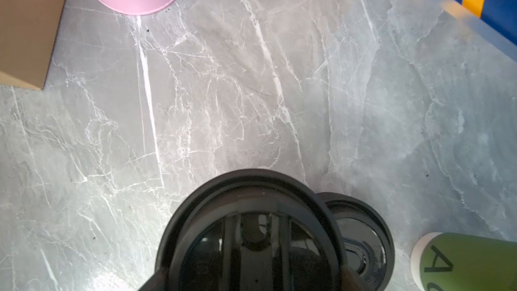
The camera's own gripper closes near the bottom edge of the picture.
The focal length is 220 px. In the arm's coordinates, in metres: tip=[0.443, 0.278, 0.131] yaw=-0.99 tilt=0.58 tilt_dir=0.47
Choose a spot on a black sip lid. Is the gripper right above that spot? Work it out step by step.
Black sip lid: at (251, 260)
Going straight down, the gripper lands at: (252, 277)
Error right in the image ≈ -0.001 m
Error up in the image ≈ 0.011 m
Image right, in the arm's axes = (cos(yaw), sin(yaw)) = (cos(-0.99), sin(-0.99)) = (0.549, -0.836)
Image up, in the arm's axes = (-sin(yaw), cos(yaw)) = (0.836, 0.549)
Move = error right * image right + error up * image up = -0.001 * (0.549, -0.836) + 0.011 * (0.836, 0.549) = (0.009, 0.007) m
Goal = tip + move = (0.443, 0.278) + (0.009, 0.007) = (0.452, 0.285) m
Length of the move = sqrt(0.009^2 + 0.007^2) = 0.011 m
Lined up (within 0.02 m)? 0.011 < 0.02, so yes
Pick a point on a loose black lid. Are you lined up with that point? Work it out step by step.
Loose black lid: at (362, 244)
Going straight down, the gripper lands at: (252, 277)
Error right in the image ≈ 0.092 m
Error up in the image ≈ -0.008 m (as if seen from straight overhead; perspective puts the point's pixel above the landing spot)
Image right, in the arm's axes = (cos(yaw), sin(yaw)) = (cos(-0.99), sin(-0.99)) = (0.549, -0.836)
Image up, in the arm's axes = (-sin(yaw), cos(yaw)) = (0.836, 0.549)
Move = error right * image right + error up * image up = 0.092 * (0.549, -0.836) + (-0.008) * (0.836, 0.549) = (0.044, -0.081) m
Goal = tip + move = (0.443, 0.278) + (0.044, -0.081) = (0.487, 0.197) m
Length of the move = sqrt(0.044^2 + (-0.081)^2) = 0.092 m
Lined up (within 0.02 m)? 0.092 >= 0.02, so no
